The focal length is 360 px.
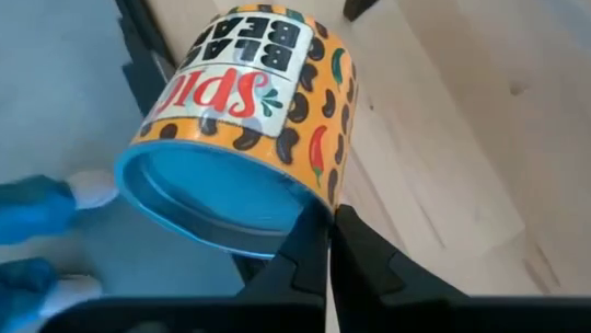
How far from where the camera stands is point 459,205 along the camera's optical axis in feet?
0.933

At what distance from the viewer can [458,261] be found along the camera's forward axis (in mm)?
280

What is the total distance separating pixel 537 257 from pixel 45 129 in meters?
1.233

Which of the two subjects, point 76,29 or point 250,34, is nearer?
point 250,34

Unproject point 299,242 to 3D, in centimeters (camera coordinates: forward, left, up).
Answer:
(7.6, -0.1, -1.6)

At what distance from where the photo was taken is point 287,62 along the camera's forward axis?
0.327ft

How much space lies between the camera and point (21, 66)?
42.53 inches

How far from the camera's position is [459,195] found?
11.23 inches

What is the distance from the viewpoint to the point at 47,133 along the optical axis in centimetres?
105.5

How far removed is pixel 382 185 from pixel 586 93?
192 millimetres

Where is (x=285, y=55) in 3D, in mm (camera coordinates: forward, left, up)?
(101, 3, 32)

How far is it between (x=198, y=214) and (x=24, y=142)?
3.945ft

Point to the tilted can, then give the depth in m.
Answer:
[248, 125], 0.087 m

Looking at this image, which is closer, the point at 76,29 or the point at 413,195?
the point at 413,195

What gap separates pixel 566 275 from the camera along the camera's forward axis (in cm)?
27.8

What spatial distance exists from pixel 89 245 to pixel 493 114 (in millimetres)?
1106

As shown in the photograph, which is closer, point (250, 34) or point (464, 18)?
point (250, 34)

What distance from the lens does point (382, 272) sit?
0.065 m
